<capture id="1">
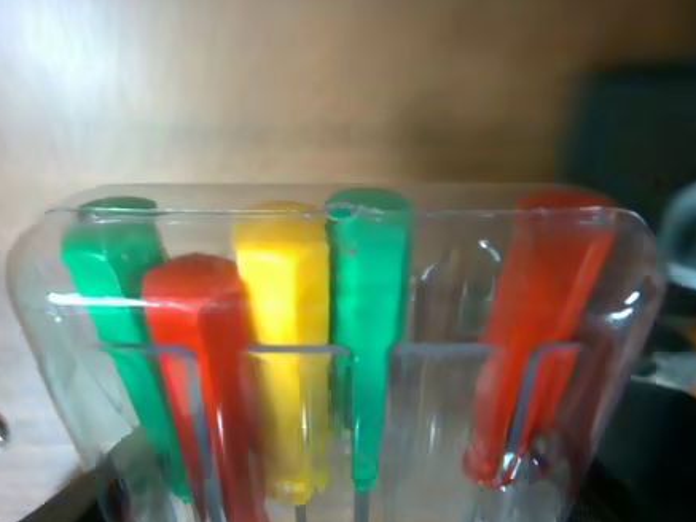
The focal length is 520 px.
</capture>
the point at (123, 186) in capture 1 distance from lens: 7.8 in
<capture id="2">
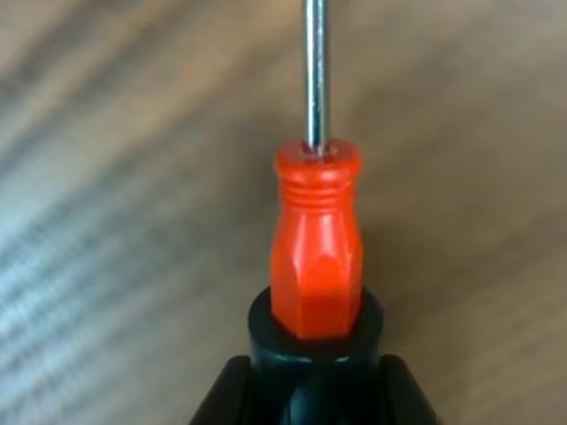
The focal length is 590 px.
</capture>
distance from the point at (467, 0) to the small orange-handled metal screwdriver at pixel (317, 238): 1.4 in
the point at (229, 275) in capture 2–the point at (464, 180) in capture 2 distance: 1.6 in
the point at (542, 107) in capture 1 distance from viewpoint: 7.6 in
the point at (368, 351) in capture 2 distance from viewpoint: 3.0 in
